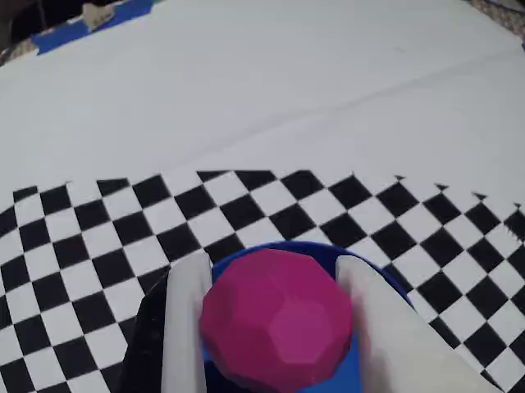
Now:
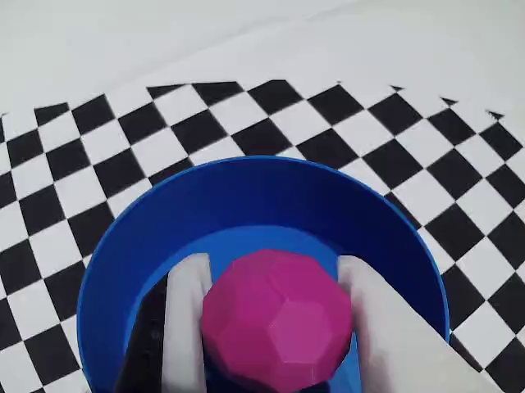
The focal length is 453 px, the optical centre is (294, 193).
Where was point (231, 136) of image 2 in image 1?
[269, 217]
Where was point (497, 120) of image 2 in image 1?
[480, 201]
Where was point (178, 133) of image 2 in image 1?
[226, 212]
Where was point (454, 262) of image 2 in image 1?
[438, 315]
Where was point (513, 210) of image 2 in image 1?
[487, 274]
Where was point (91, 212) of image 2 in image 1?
[157, 273]
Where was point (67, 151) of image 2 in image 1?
[131, 221]
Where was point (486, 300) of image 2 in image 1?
[462, 342]
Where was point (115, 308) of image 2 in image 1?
hidden
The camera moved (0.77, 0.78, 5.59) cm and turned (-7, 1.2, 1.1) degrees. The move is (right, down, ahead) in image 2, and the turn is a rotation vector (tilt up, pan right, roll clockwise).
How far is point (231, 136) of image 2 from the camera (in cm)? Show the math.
In image 1: (269, 217)
Lens distortion: small
Without the rotation = (269, 217) rotated by (7, -1.2, -1.1) degrees = (259, 162)
Disparity in x = 259 - 231 = 28 px
Pixels from centre = 259 - 294 = -35 px
Depth = (focal length * move right - pixels from centre * move ahead) / disparity = (453 * 0.77 - (-35) * 5.59) / 28 = (348.81 - (-195.65)) / 28 = 544.46 / 28 = 19.4 cm
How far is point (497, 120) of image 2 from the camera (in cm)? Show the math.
In image 1: (480, 201)
Lens distortion: too large to triangulate
Depth by eye: about 20.4 cm
